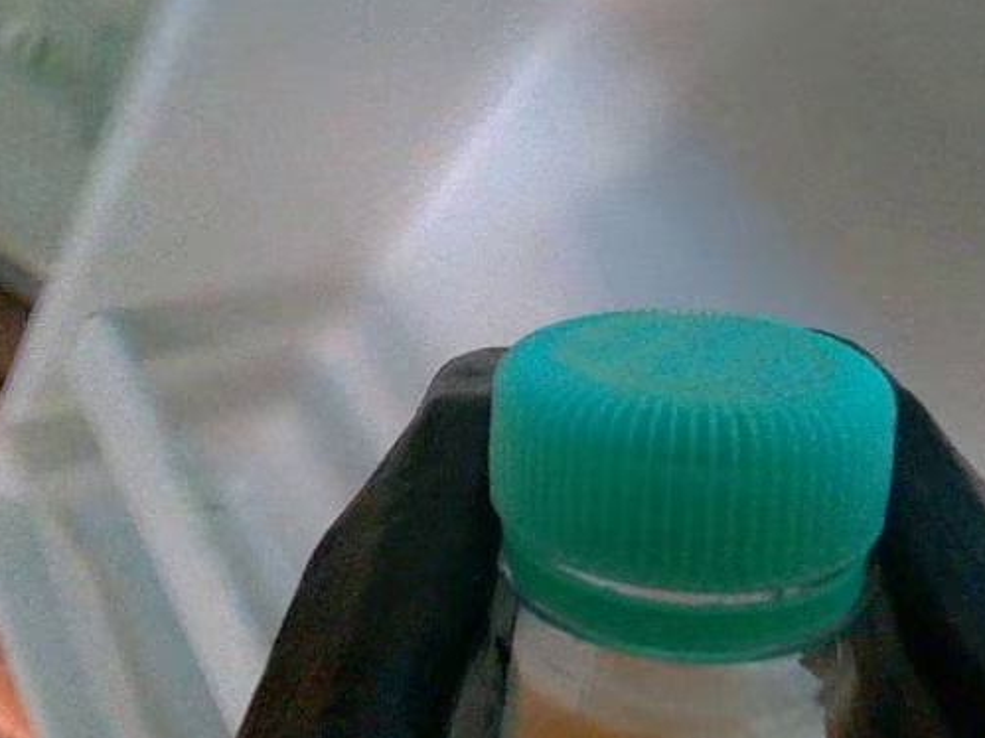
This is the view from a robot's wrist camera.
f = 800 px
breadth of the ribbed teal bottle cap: 30mm
